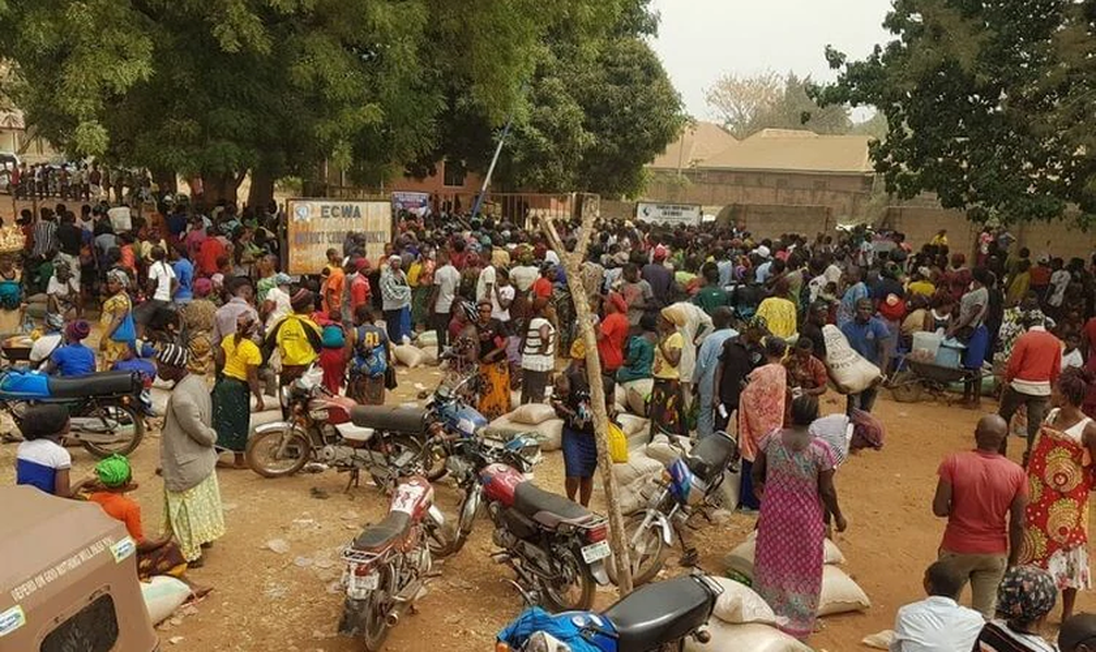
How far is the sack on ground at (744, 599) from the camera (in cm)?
441.8
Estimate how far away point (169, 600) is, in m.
4.848
